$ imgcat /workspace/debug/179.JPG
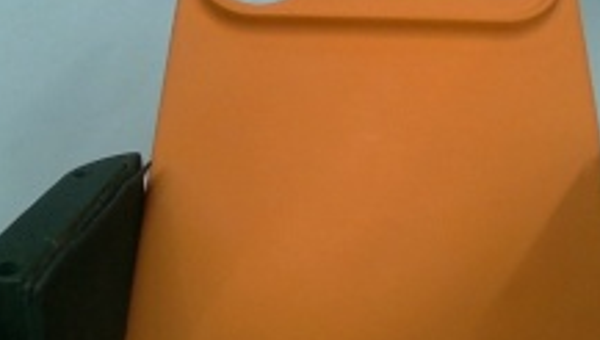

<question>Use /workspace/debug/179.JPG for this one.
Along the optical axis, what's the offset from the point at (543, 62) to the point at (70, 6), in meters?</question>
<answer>0.144 m</answer>
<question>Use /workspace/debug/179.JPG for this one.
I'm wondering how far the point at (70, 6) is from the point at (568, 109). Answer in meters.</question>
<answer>0.205 m</answer>
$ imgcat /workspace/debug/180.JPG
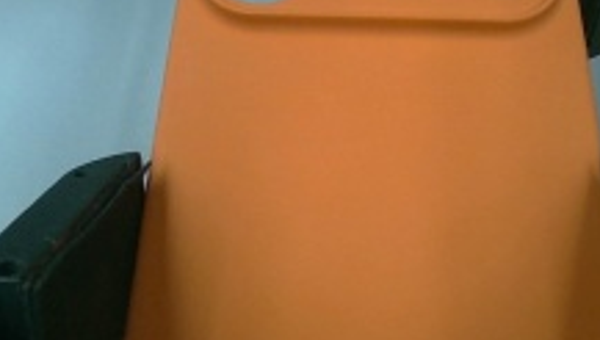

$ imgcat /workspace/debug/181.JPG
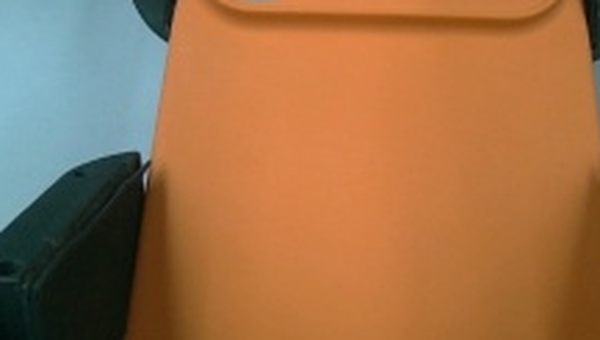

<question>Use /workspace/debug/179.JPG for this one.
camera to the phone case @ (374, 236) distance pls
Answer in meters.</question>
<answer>0.084 m</answer>
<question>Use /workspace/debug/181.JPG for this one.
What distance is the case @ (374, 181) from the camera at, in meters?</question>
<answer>0.100 m</answer>
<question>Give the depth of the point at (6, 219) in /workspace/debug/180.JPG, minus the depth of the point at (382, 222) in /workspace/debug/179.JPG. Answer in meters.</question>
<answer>0.152 m</answer>
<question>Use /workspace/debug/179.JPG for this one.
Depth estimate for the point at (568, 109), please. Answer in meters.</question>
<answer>0.090 m</answer>
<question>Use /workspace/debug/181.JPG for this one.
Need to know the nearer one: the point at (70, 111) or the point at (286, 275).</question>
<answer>The point at (286, 275)</answer>
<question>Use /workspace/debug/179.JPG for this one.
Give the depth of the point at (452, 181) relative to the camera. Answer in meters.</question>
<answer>0.087 m</answer>
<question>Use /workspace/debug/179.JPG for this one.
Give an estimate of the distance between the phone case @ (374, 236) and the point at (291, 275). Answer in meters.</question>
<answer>0.013 m</answer>
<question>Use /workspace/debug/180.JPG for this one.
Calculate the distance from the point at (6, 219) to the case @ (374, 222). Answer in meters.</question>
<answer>0.197 m</answer>
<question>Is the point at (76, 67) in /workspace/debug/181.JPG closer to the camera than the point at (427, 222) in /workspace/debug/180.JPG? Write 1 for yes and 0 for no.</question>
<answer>0</answer>
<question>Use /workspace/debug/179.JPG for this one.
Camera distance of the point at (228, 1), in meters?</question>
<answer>0.096 m</answer>
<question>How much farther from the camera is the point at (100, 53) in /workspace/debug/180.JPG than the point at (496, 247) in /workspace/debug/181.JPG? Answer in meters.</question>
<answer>0.180 m</answer>
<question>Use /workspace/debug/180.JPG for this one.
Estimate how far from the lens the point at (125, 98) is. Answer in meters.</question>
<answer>0.252 m</answer>
